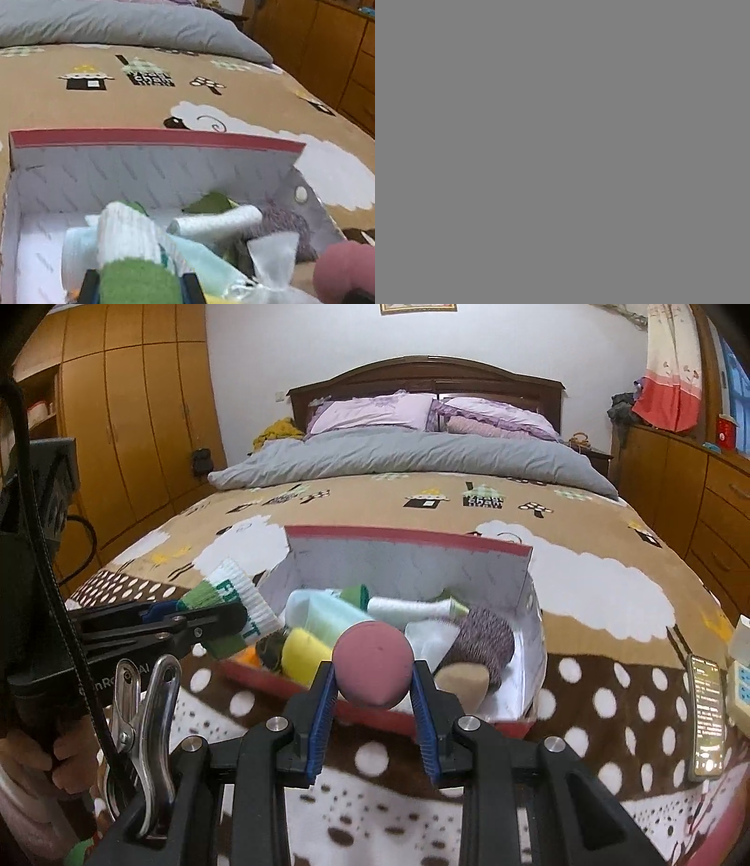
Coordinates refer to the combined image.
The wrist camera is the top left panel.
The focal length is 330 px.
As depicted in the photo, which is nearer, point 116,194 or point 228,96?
point 116,194

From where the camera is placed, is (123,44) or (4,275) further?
(123,44)

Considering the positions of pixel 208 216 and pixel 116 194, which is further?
pixel 116 194

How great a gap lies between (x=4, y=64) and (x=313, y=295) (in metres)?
0.745

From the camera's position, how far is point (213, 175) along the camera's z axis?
1.044 feet

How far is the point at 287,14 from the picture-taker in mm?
1903

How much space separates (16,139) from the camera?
22.5cm

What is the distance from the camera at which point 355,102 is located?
4.979 ft

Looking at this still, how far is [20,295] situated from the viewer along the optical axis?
7.99 inches

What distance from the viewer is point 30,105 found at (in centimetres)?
47.6

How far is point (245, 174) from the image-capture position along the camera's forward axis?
13.00 inches

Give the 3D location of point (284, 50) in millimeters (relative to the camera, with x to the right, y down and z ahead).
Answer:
(619, -651, 1956)

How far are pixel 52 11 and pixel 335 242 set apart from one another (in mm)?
918

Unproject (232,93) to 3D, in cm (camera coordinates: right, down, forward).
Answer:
(10.1, -13.0, 71.9)

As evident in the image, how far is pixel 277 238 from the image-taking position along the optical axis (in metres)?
0.230

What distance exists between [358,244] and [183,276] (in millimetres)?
94

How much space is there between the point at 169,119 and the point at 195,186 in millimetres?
214
